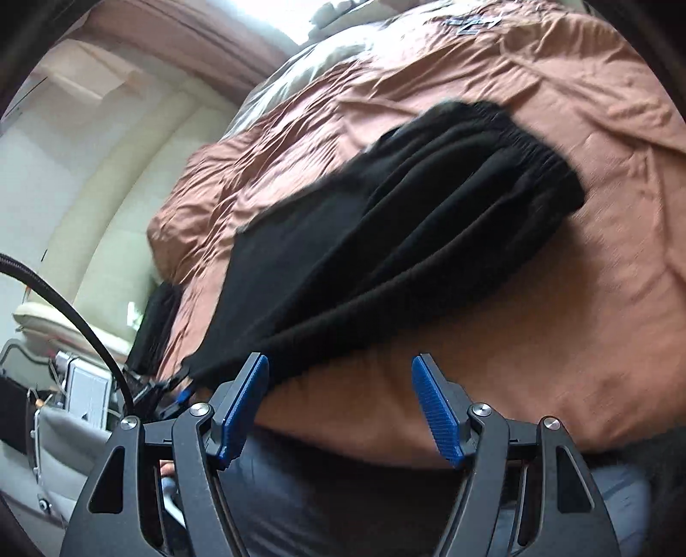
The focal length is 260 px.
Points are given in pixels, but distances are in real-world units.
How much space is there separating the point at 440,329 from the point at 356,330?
0.067 m

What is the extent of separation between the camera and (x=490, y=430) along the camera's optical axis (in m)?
0.064

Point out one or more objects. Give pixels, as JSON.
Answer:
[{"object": "brown bedspread", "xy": [579, 279]}]

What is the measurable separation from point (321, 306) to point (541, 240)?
0.645 ft

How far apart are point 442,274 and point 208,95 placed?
2.017 meters

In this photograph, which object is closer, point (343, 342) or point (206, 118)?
point (343, 342)

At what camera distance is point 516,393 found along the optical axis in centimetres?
12.8

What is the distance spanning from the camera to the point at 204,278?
1.987 ft

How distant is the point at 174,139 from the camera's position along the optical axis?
44.90 inches

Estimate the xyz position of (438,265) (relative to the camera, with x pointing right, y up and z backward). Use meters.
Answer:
(0.066, 0.017, -0.172)

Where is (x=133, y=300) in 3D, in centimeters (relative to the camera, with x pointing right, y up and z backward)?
(-85.4, -4.1, -86.8)

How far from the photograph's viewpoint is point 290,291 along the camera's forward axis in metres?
0.289

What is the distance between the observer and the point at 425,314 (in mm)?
188

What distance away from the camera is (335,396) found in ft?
0.687

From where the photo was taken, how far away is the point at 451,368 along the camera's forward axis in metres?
0.163

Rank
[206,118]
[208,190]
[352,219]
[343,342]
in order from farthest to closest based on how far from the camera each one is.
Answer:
[206,118]
[208,190]
[352,219]
[343,342]

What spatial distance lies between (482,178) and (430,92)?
0.302 m

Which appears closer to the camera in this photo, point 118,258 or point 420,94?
point 420,94
